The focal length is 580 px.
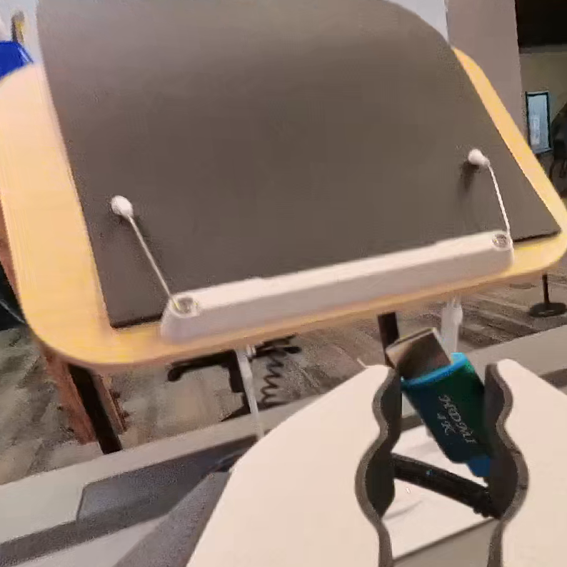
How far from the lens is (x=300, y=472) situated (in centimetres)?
9.2

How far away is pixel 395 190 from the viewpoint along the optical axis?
400 millimetres

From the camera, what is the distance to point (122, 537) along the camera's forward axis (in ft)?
1.50

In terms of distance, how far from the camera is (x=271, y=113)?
0.44 meters

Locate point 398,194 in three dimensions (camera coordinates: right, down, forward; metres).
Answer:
(0.078, -0.057, 0.397)

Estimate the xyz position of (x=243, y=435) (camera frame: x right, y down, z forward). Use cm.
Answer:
(-3.9, 15.9, 60.9)

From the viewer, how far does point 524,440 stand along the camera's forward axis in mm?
89

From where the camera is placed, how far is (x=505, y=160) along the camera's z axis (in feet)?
1.38

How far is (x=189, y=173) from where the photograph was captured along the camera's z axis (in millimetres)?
408

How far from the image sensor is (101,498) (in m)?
0.54

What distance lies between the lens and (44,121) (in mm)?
436
